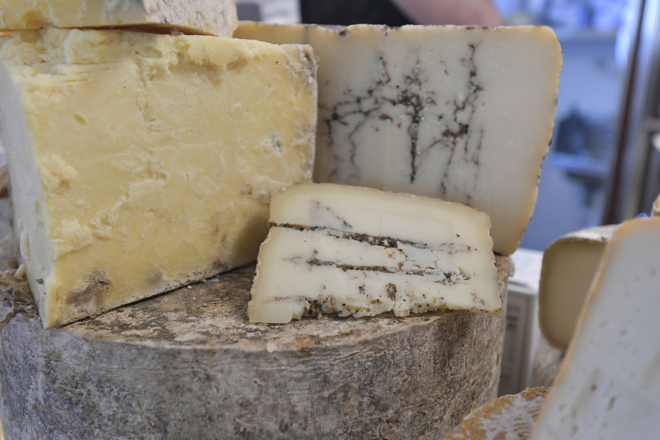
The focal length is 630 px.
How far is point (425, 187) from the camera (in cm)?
37.0
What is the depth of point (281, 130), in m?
0.354
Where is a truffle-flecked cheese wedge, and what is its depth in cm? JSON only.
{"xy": [435, 111], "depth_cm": 35.8}
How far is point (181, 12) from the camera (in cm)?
29.6
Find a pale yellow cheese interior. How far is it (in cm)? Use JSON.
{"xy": [370, 256], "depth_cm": 31.2}
